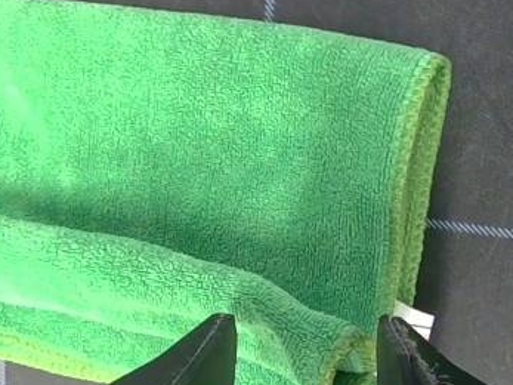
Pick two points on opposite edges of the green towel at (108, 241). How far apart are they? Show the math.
Physical size ≈ 13.6 cm
Endpoints: (86, 377), (148, 11)
Apparent size = sqrt((148 - 86)^2 + (377 - 11)^2) = 371 px
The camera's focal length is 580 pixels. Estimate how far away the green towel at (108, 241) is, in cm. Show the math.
Depth = focal length * physical size / apparent size = 580 * 13.6 / 371 = 21.3 cm
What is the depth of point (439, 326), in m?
0.192
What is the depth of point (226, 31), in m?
0.177
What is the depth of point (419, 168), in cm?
18.0
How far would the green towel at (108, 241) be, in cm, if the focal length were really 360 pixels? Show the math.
Depth = focal length * physical size / apparent size = 360 * 13.6 / 371 = 13.2 cm
